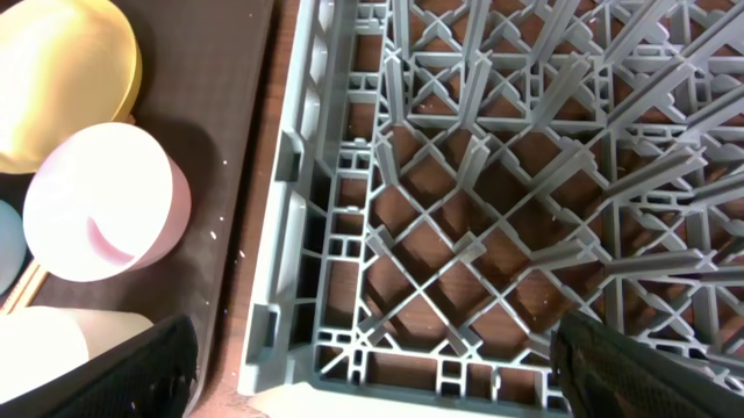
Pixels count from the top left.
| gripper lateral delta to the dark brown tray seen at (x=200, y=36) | Left 16.2 cm. |
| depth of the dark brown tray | 35.6 cm. |
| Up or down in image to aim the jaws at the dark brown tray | Up. |
